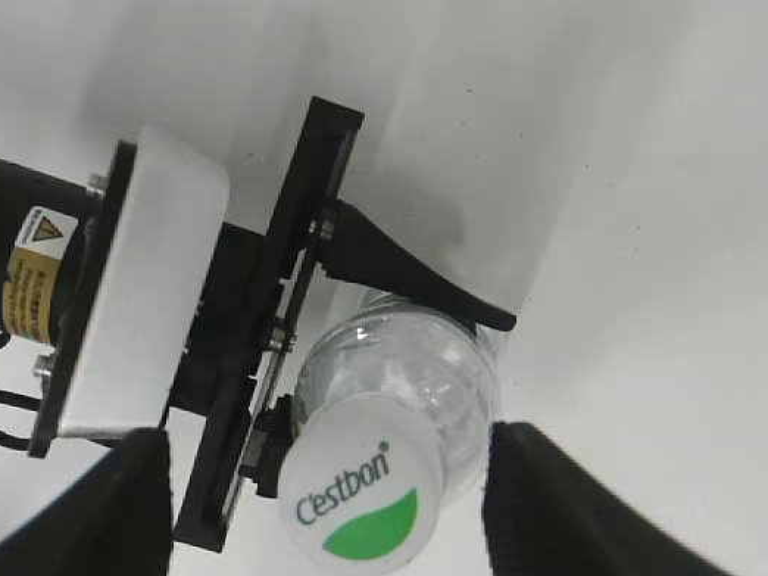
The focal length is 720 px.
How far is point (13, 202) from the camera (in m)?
0.231
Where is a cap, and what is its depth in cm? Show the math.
Pixel: (361, 482)
Edge pixels: (361, 394), (361, 575)
Apparent size = 575 - 394 = 181 px
Physical size ~ 3.5 cm
Distance = focal length * physical size / apparent size = 720 * 3.5 / 181 = 13.9 cm
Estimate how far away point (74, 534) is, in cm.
8.5
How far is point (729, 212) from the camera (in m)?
0.277
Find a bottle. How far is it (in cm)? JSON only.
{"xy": [395, 411], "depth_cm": 14.5}
